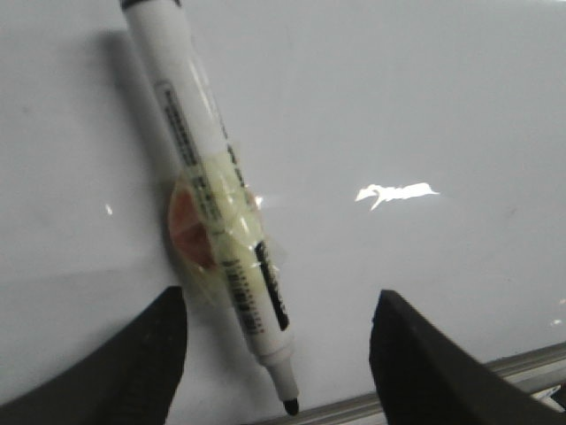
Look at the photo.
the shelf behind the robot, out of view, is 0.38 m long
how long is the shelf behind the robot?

0.38 m

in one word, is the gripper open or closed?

open

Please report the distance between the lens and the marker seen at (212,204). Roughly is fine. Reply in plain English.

The estimated depth of the marker seen at (212,204) from the camera is 13 centimetres.

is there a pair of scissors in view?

no, there isn't

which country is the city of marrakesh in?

morocco

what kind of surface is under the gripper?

a smooth, pale grey surface

